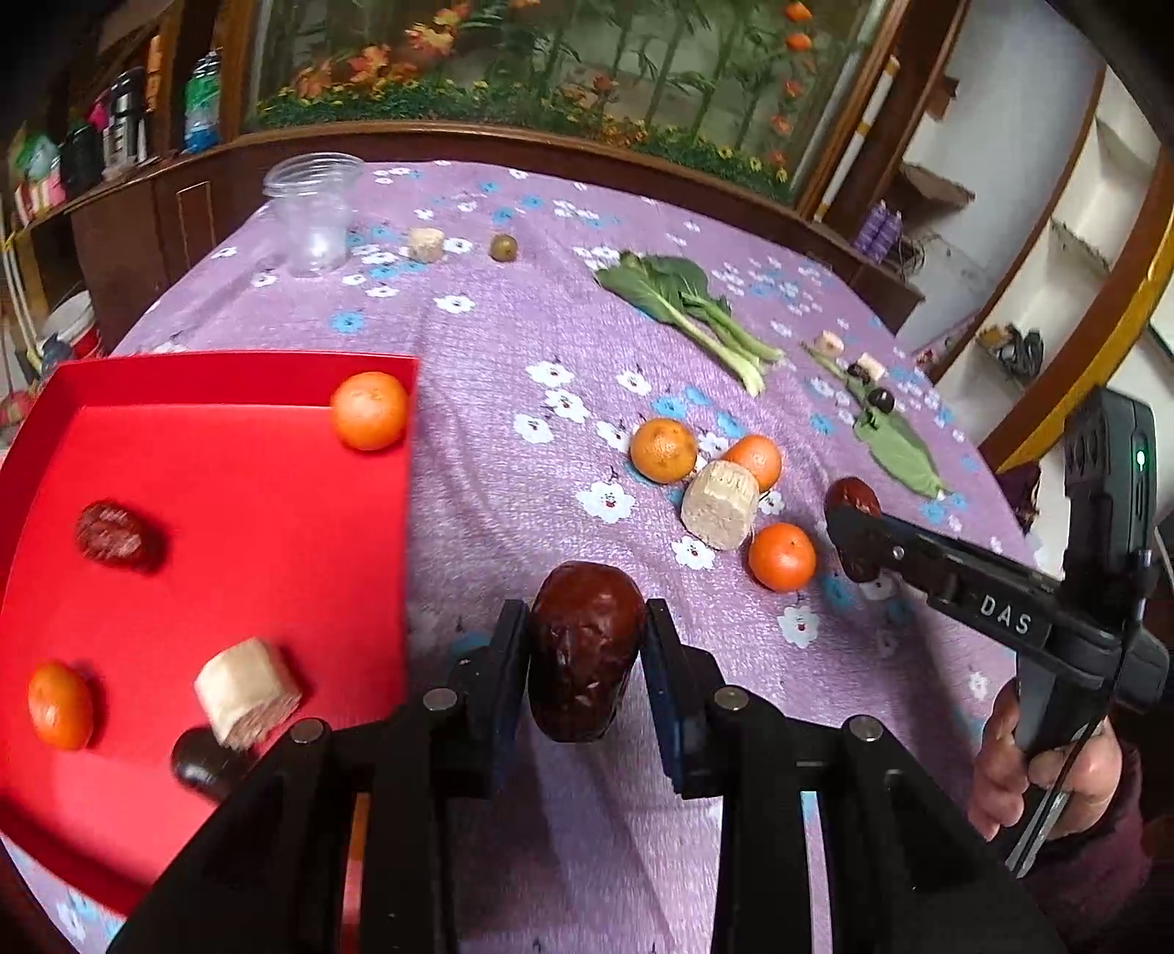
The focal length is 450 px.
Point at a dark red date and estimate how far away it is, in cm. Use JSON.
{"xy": [585, 646], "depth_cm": 9.8}
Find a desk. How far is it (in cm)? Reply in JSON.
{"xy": [514, 352], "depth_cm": 26.1}
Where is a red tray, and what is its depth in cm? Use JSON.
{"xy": [221, 363], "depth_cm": 15.3}
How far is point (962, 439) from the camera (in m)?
0.408
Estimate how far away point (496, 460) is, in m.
0.209
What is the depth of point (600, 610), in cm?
10.2
